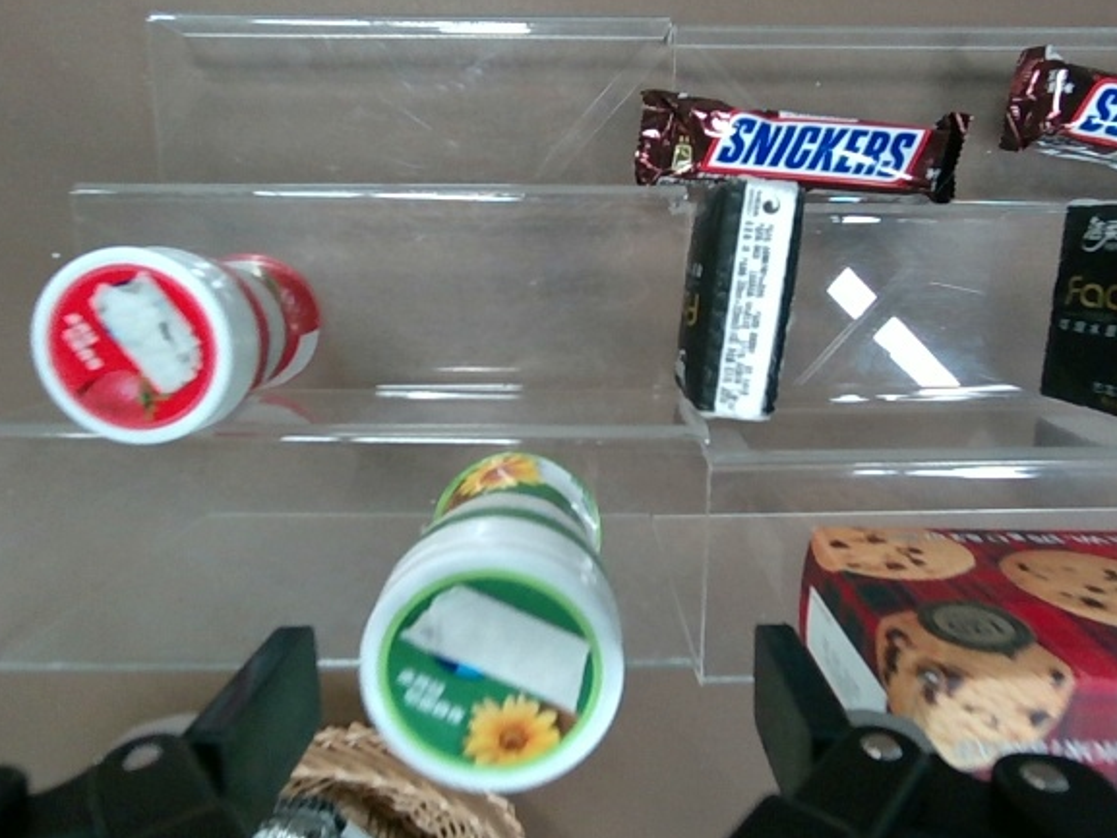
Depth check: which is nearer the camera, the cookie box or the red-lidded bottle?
cookie box
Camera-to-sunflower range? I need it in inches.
6.1
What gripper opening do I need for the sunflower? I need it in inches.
0.7
